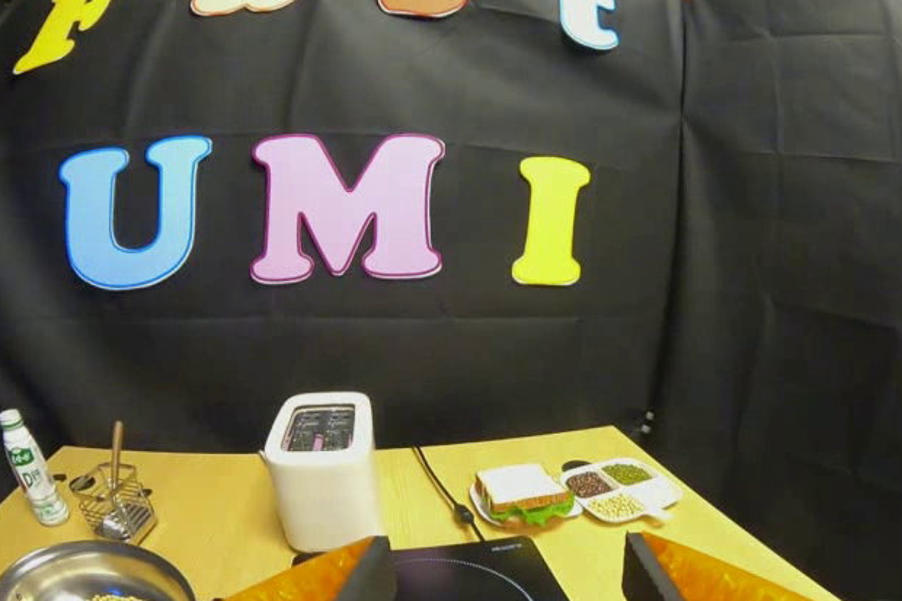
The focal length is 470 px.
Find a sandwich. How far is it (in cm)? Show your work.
Pixel: (521, 494)
Endpoints: (479, 495), (571, 495)
Apparent span = 571 − 479 = 92 px
Actual span ≈ 12.3 cm
Depth = focal length × actual span ÷ apparent span = 470 × 12.3 ÷ 92 = 62.8 cm
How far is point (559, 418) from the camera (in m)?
1.127
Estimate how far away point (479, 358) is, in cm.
101.5
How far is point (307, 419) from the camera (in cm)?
60.0
